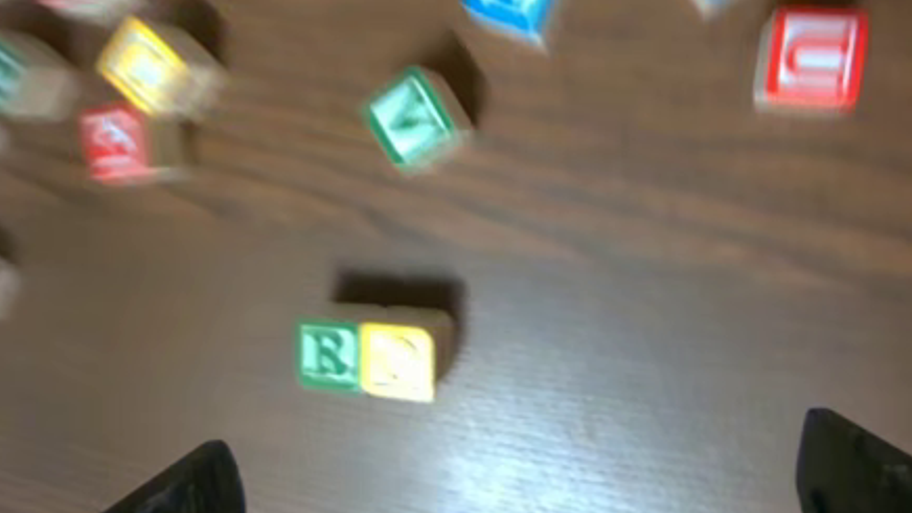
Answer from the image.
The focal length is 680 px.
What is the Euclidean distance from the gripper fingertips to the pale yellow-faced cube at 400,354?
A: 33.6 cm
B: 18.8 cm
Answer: B
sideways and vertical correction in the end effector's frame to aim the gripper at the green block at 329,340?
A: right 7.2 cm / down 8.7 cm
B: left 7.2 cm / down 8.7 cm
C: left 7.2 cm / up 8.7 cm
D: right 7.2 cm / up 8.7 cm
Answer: B
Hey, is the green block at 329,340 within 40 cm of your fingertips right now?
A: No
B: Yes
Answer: B
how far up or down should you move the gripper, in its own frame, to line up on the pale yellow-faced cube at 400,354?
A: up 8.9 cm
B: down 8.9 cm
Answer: B
